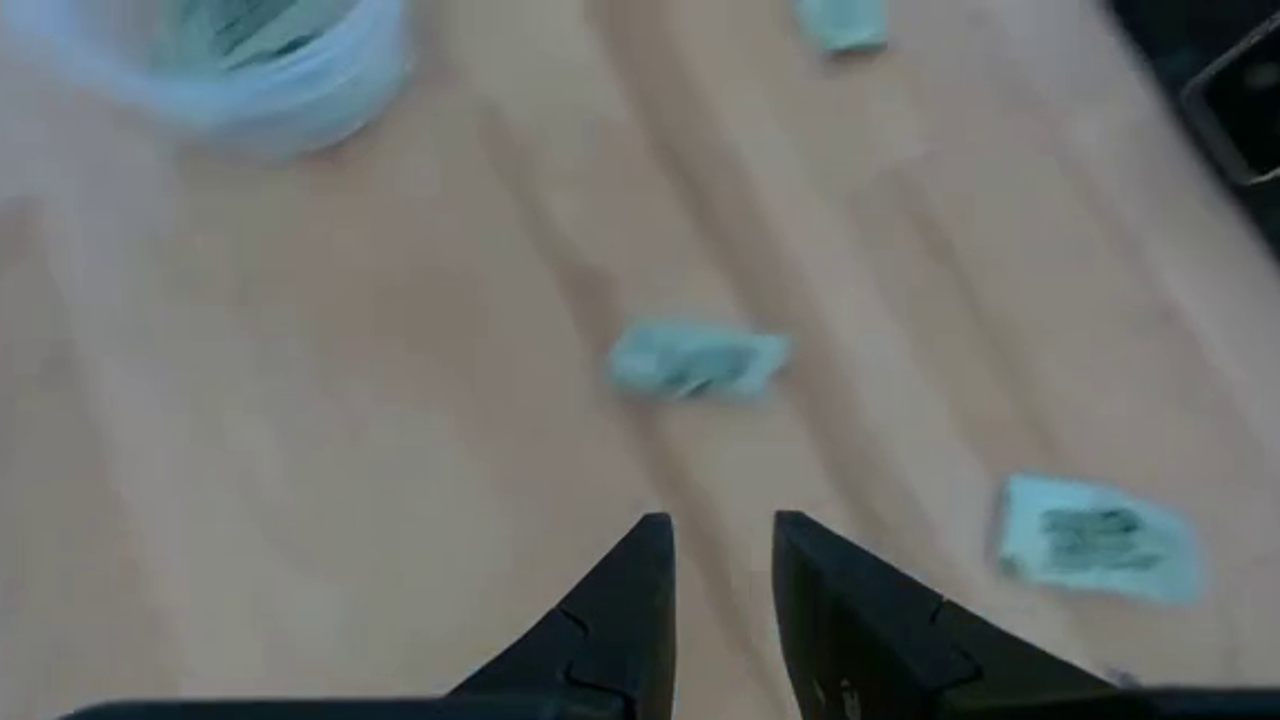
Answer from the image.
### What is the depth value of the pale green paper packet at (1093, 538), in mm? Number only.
216

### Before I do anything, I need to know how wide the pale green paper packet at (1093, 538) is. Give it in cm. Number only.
3.1

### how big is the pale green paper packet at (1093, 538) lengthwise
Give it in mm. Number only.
60

